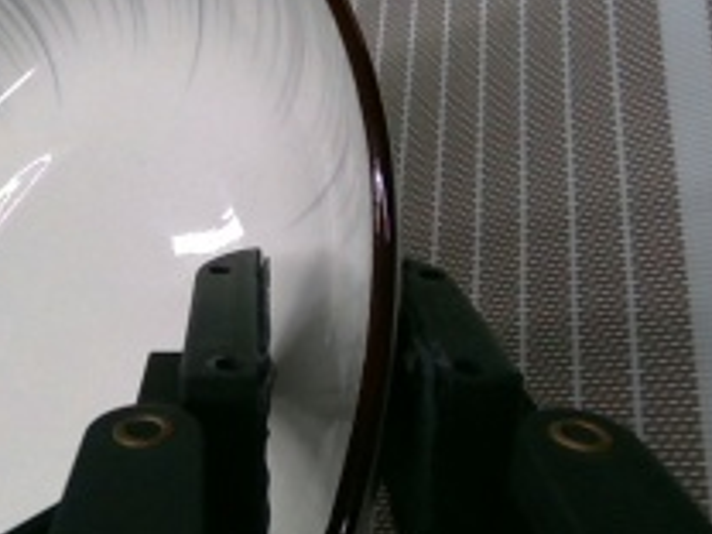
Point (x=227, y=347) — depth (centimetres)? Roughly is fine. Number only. 7
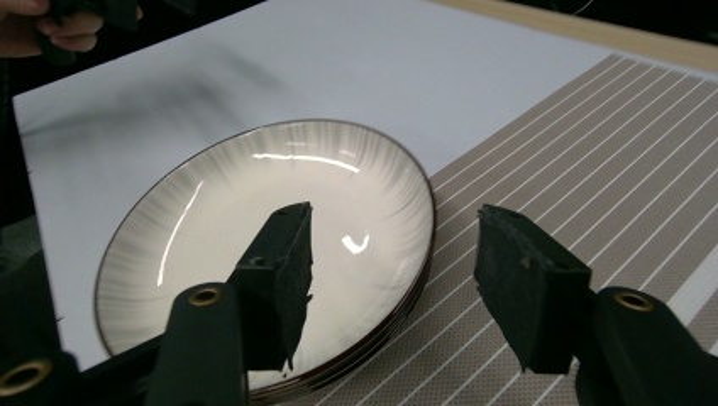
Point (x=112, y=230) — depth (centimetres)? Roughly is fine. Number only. 28
